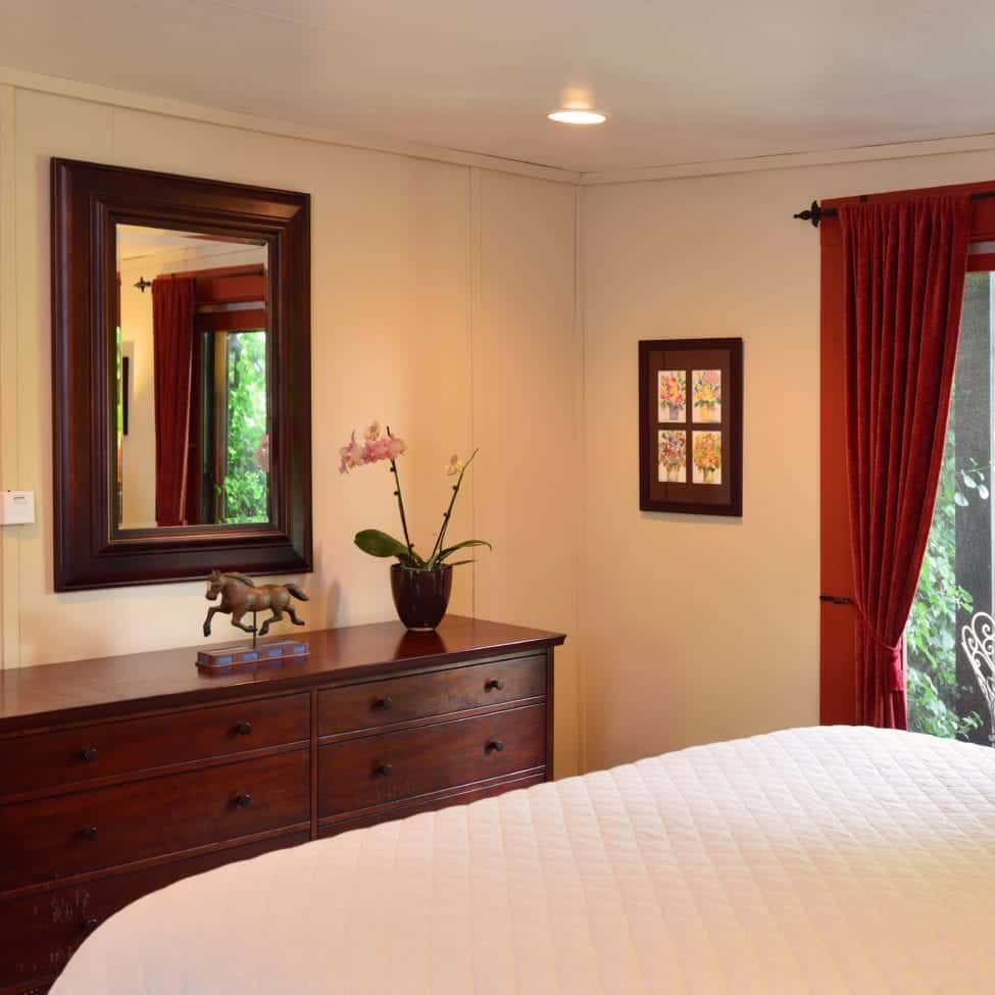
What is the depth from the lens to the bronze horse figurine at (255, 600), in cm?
355.3
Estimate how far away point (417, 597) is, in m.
4.012
